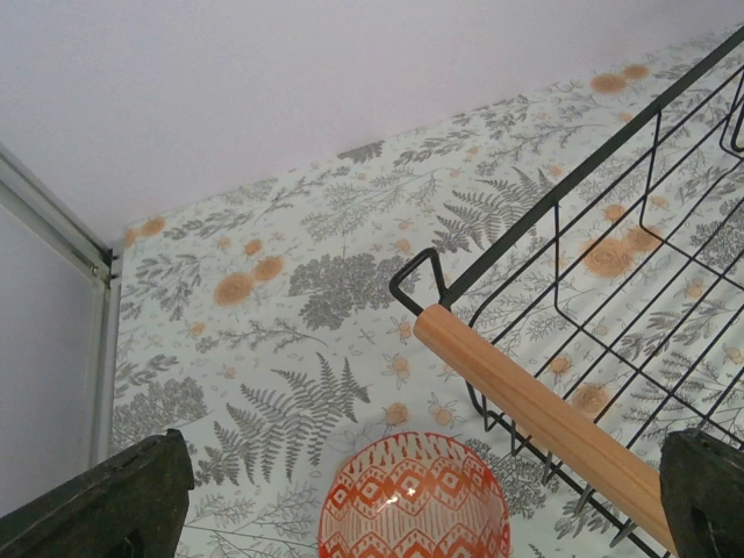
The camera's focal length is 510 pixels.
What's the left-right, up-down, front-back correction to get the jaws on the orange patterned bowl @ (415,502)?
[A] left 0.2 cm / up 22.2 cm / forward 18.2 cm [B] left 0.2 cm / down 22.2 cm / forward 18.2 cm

[B] left 0.2 cm / down 22.2 cm / forward 18.2 cm

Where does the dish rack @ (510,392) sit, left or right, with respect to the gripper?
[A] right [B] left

[A] right

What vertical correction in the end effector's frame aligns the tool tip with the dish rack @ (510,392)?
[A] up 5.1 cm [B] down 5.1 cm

[B] down 5.1 cm

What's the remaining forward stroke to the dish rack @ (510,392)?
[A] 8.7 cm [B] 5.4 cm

[A] 8.7 cm

